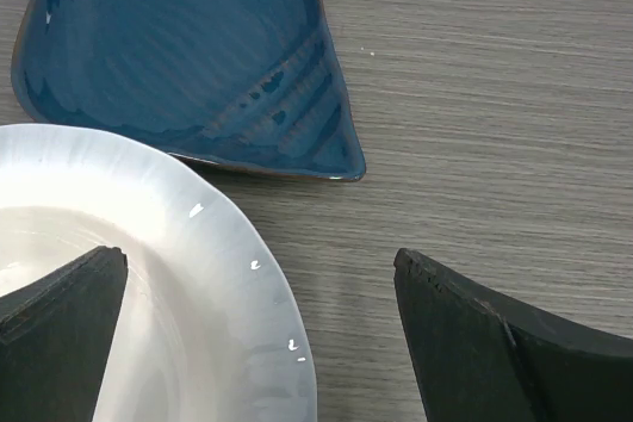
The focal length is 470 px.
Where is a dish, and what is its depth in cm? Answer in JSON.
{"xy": [186, 45], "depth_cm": 24.6}
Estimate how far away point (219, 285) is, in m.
0.165
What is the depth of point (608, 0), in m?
0.281
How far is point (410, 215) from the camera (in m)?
0.216
